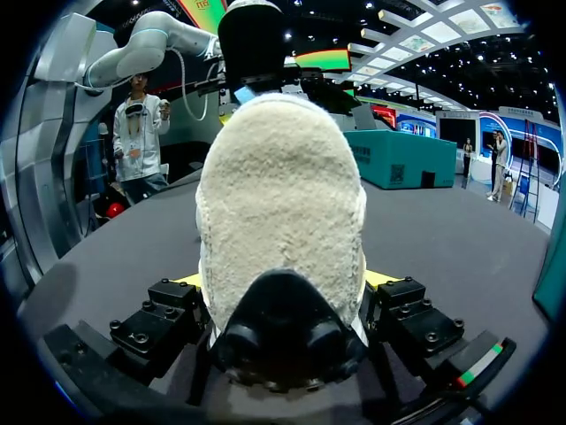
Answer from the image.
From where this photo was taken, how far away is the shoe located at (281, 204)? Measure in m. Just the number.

0.063

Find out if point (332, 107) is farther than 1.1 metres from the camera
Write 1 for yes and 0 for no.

1

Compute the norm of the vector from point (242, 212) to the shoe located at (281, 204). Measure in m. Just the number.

0.014

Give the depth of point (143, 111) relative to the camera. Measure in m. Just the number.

1.042

